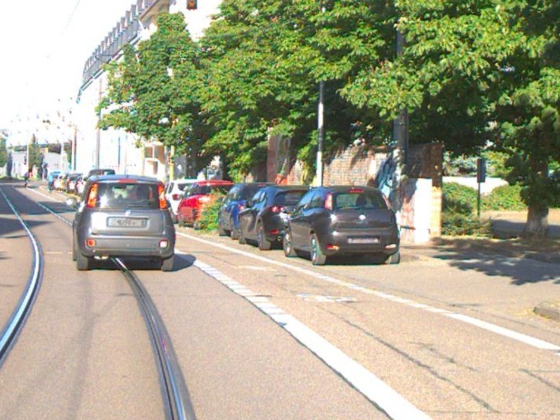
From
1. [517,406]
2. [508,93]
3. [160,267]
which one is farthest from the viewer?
[508,93]

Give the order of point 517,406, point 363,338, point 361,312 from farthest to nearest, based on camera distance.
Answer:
point 361,312, point 363,338, point 517,406

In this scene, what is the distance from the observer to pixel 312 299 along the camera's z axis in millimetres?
16604

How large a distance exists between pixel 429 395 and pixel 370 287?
10601 millimetres

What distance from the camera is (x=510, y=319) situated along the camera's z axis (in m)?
15.1

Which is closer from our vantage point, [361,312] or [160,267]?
[361,312]

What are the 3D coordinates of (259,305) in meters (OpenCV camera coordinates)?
(-0.25, 1.11, 15.52)

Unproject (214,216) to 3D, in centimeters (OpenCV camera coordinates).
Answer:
(-197, 18, 3827)

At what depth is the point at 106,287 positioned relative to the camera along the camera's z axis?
58.1 ft

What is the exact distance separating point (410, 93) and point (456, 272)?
463cm

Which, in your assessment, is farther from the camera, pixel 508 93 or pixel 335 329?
pixel 508 93

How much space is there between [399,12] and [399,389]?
61.7ft

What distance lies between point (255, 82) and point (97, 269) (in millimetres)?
20748

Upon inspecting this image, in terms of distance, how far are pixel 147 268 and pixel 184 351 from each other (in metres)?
9.96

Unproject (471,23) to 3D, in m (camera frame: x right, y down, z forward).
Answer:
(3.78, -3.53, 25.43)

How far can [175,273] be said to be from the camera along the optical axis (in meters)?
20.5

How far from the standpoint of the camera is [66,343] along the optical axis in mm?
11676

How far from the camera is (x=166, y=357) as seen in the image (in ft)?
37.0

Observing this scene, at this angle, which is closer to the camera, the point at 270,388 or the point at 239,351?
the point at 270,388

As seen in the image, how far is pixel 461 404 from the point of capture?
8788 mm

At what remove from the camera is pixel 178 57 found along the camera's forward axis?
5172cm

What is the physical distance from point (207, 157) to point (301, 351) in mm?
51606

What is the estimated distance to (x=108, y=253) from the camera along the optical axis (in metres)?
19.9
